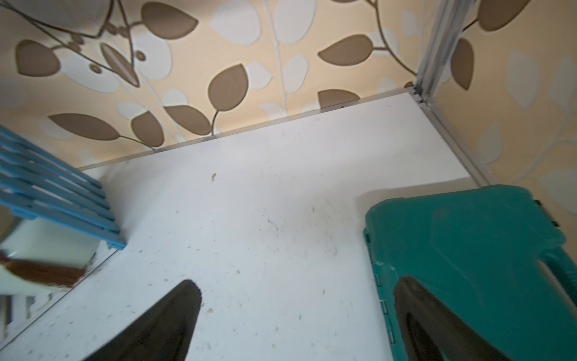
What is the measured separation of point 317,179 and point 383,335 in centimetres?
22.1

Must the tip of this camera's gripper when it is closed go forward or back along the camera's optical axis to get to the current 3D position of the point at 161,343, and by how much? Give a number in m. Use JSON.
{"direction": "back", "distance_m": 0.020}

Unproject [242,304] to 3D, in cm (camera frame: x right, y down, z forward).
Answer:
(-6.9, 16.2, 27.5)

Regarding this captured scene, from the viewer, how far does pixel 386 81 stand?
0.457m

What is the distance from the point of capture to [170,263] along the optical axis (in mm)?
321

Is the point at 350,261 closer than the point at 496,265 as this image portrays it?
No

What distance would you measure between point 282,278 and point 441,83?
44.4cm

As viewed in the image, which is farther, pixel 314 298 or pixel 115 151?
pixel 115 151

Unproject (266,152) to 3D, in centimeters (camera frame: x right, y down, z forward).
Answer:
(-5.7, -4.9, 42.9)

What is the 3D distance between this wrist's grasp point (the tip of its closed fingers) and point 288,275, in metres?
0.205

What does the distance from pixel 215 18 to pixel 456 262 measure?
46.0 centimetres

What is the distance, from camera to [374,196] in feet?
1.076

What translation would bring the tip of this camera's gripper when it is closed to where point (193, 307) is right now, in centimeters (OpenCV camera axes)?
(-4.8, 0.7, 0.1)

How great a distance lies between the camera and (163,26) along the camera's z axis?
12.98 inches

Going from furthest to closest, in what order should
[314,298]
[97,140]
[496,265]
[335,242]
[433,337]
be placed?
[97,140]
[335,242]
[314,298]
[496,265]
[433,337]

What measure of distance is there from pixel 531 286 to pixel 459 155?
22.7 cm

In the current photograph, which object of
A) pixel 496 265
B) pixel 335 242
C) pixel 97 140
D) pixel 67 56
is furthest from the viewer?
pixel 97 140

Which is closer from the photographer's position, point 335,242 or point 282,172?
point 335,242

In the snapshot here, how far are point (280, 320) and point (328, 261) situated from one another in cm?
9.3

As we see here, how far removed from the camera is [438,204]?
247 mm

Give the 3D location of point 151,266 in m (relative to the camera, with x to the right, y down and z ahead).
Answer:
(-0.228, 0.134, 0.323)

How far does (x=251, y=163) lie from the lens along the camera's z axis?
16.41 inches

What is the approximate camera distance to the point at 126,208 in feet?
1.334

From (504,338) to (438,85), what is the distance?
394 millimetres

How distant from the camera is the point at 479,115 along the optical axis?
0.336 metres

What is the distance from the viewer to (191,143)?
0.491 meters

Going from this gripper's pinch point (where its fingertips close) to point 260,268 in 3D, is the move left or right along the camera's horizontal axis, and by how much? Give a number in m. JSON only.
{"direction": "left", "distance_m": 0.049}
